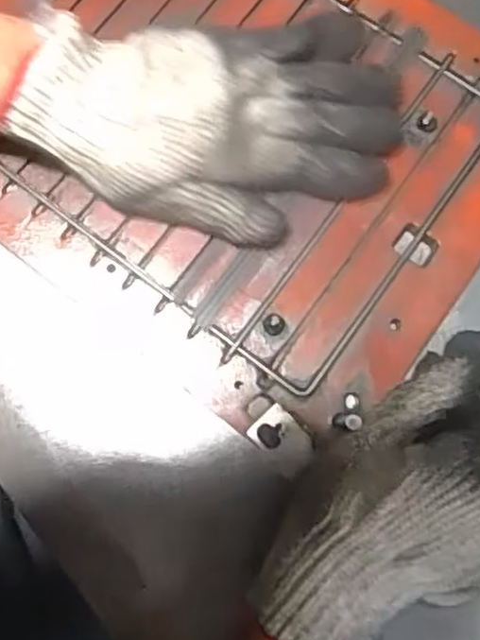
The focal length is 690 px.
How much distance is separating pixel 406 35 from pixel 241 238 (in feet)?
0.483

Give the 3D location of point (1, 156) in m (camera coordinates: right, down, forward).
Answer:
(-0.124, -0.085, 0.350)

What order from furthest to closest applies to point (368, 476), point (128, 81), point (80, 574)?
point (80, 574)
point (128, 81)
point (368, 476)

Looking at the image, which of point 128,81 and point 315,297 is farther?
point 315,297

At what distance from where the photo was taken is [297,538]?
0.287m

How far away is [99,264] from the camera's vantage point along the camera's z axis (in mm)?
343

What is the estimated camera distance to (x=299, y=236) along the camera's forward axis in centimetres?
34.6

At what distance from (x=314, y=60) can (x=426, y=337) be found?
147mm

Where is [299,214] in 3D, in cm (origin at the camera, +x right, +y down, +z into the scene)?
(3.0, -5.4, 34.6)

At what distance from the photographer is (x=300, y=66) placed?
336 millimetres

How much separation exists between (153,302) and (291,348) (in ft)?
0.233

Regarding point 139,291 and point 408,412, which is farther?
point 139,291

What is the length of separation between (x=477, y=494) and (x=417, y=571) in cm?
3.7

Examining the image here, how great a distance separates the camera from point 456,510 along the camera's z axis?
0.876 feet

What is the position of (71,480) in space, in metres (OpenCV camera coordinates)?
(-0.081, 0.076, 0.346)

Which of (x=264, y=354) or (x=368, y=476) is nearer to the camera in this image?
(x=368, y=476)

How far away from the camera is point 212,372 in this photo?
338mm

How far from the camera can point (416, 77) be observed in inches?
14.09

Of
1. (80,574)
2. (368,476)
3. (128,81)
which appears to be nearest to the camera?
(368,476)

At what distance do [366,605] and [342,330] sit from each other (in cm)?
11.9

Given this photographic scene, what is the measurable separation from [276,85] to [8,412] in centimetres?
20.8

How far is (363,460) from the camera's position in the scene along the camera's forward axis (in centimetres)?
28.3

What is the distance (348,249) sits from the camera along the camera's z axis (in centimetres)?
34.9
